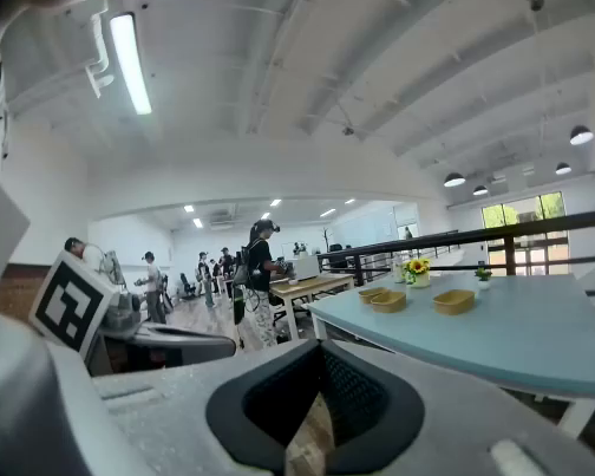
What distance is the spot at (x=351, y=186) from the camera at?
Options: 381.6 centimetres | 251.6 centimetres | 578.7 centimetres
381.6 centimetres
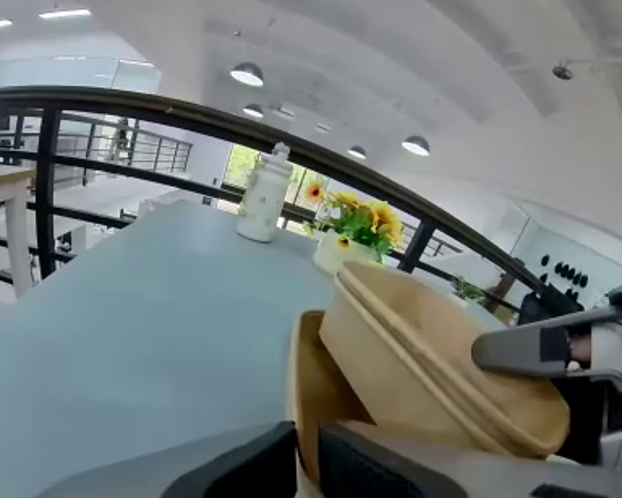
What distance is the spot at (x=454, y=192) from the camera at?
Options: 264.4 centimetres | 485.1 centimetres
485.1 centimetres
